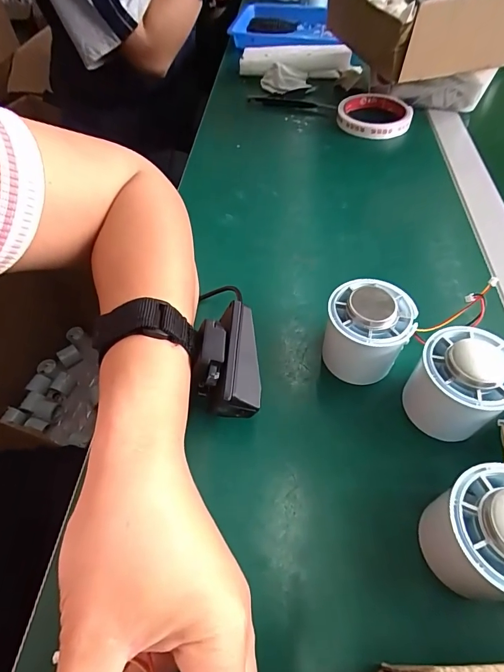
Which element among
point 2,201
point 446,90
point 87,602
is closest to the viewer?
point 87,602

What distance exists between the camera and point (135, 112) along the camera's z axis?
0.74m

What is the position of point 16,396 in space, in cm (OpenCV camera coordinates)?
(-63.4, 16.3, 103.5)

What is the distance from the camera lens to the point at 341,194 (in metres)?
0.40

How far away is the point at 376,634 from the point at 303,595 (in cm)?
3.8

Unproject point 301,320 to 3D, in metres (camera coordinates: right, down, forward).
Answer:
(0.040, -0.012, 0.305)

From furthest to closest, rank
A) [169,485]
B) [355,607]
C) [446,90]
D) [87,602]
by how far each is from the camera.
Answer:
[446,90]
[355,607]
[169,485]
[87,602]

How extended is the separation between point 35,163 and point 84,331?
3.235 feet

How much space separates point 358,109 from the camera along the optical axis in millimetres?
519

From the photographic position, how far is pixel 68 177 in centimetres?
25.6

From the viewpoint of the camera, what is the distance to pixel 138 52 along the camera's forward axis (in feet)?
1.92

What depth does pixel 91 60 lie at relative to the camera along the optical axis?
0.59 meters

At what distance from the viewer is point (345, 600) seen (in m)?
0.20

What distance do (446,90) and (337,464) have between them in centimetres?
50.2

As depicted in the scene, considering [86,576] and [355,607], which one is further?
[355,607]

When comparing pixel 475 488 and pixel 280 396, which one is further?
pixel 280 396

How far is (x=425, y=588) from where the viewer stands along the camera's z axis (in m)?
0.20

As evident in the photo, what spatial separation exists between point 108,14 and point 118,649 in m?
0.73

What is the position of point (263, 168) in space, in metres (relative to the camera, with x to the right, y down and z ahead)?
(0.014, -0.201, 0.462)

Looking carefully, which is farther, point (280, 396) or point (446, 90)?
point (446, 90)

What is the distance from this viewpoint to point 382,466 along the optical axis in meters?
0.24

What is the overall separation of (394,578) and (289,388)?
124 millimetres
